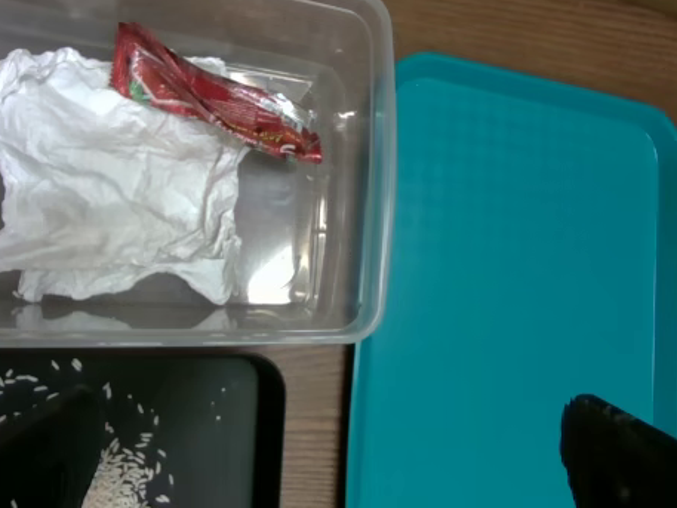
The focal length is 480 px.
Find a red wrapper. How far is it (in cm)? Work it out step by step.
Position in the image: (157, 77)
Endpoints: (115, 52), (320, 153)
Size in the image = sqrt((320 - 115)**2 + (153 - 52)**2) = 229 px
Physical size ~ 13.1 cm
Depth = focal length * physical size / size in the image = 480 * 13.1 / 229 = 27.5 cm
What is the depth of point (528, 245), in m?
0.394
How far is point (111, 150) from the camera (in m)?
0.271
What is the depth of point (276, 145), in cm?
29.1
